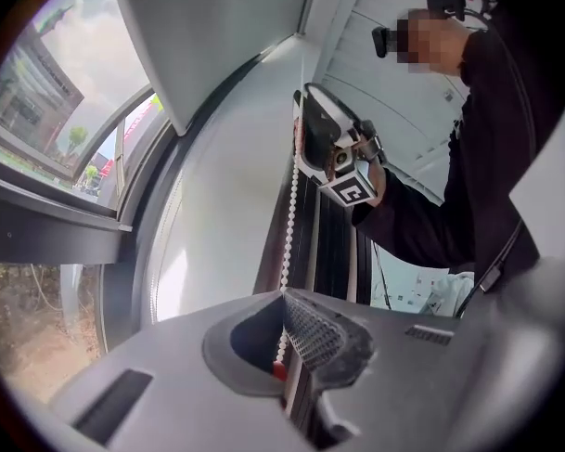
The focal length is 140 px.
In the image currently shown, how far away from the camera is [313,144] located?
0.613 ft

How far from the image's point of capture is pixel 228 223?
0.269 m

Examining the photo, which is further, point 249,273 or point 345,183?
point 249,273

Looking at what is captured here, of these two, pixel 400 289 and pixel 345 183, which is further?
pixel 400 289

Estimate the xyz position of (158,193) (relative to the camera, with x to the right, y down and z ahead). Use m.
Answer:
(-0.261, -0.068, 0.231)

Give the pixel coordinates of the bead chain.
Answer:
[291,211]

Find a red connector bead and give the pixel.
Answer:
(278, 368)

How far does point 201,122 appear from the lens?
0.933ft

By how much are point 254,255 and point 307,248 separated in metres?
0.138

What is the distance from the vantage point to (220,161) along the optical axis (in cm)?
29.0

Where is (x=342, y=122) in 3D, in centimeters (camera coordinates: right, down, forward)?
(8.3, -14.2, 15.6)

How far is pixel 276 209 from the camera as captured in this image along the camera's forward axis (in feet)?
0.948

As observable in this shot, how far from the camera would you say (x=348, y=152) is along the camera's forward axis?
0.168m

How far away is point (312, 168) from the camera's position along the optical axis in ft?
0.623

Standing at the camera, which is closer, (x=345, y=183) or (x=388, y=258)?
(x=345, y=183)

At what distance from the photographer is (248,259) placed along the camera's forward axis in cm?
26.3

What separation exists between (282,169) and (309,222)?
0.478 feet

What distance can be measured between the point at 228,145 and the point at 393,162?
2.516 meters

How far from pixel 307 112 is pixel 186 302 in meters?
0.394
